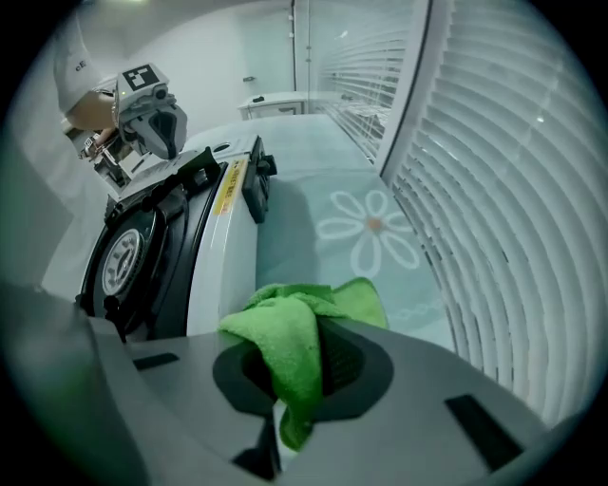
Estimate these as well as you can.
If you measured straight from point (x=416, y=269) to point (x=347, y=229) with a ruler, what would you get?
10.7cm
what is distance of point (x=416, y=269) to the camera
15.9cm
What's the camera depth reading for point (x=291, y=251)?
17.3cm
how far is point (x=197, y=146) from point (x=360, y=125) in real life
52.3cm
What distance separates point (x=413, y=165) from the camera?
18.9cm
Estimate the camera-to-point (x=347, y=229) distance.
18.9cm
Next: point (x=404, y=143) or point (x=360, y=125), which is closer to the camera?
point (x=404, y=143)
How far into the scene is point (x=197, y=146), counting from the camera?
36.8cm
